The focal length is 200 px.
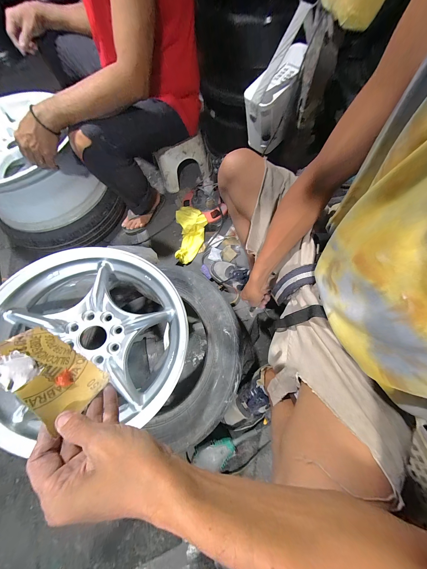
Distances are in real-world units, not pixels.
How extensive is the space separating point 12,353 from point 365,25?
797 millimetres

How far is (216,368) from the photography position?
53.5cm

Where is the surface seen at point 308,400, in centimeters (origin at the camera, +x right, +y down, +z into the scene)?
(15.2, 18.6, 31.5)

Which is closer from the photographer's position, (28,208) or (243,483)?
(243,483)

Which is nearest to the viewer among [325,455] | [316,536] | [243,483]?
[316,536]

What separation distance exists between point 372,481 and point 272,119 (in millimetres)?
798

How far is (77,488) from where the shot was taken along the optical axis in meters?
0.152

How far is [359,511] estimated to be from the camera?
0.177 m

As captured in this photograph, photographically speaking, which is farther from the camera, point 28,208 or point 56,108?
point 28,208

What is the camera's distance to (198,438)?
1.597ft

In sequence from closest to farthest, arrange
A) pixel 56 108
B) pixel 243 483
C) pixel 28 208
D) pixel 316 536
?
pixel 316 536 → pixel 243 483 → pixel 56 108 → pixel 28 208

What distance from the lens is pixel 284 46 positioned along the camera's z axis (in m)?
0.472

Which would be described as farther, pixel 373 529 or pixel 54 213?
pixel 54 213

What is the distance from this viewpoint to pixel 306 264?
0.392m

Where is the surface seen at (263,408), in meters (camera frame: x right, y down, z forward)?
(0.149, 0.369, 0.584)

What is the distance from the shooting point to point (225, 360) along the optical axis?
20.95 inches

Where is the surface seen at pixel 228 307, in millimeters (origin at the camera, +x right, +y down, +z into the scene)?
(44, 70, 592)

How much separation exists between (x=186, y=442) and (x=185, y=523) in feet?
1.279

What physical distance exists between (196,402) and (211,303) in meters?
0.267

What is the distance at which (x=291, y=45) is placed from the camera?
47.1 centimetres

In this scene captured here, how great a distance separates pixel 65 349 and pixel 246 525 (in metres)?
0.250

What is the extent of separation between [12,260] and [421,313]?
4.379 feet

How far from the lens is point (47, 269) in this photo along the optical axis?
432 millimetres
